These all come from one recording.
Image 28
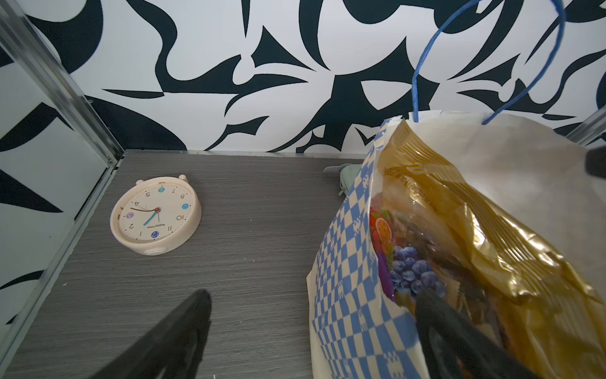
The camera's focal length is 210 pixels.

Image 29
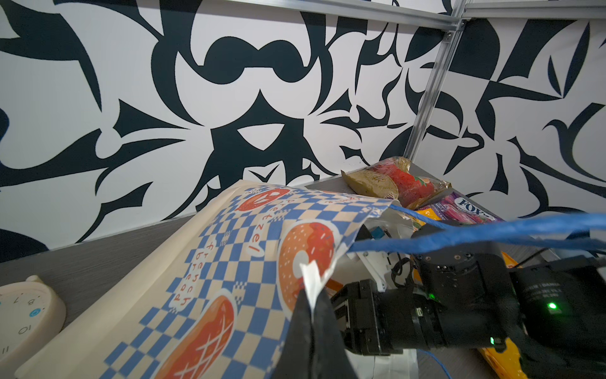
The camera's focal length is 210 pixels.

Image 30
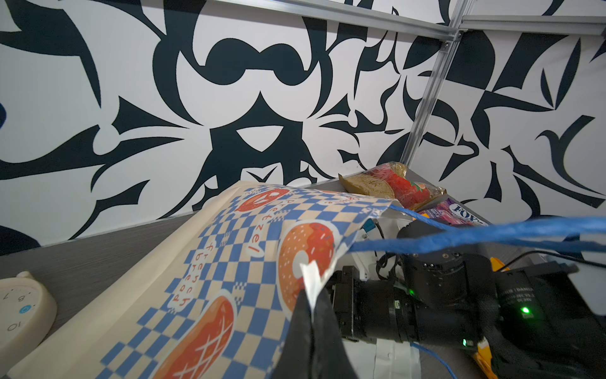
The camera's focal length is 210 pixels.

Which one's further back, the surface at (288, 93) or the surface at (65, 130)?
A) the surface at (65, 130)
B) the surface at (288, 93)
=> B
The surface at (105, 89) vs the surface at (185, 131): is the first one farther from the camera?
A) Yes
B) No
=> B
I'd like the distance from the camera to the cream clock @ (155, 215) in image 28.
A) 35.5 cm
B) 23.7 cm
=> A
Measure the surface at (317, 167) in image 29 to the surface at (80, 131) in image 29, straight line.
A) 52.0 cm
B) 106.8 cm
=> A
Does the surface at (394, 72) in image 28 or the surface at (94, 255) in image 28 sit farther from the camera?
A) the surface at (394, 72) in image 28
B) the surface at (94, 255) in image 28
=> A
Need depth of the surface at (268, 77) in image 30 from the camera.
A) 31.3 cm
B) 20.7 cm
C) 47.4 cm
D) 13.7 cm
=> C
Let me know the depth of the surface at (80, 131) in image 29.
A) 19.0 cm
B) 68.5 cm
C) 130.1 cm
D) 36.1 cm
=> D
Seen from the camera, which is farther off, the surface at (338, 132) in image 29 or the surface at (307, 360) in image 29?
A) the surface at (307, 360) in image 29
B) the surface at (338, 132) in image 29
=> B
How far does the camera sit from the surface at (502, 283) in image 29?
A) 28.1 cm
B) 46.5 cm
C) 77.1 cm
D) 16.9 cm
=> D
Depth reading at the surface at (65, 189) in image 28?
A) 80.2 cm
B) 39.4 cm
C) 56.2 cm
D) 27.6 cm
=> B
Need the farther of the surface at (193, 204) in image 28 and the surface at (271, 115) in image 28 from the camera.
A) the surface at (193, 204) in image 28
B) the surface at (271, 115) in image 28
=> B
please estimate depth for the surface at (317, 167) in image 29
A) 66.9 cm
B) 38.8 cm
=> A
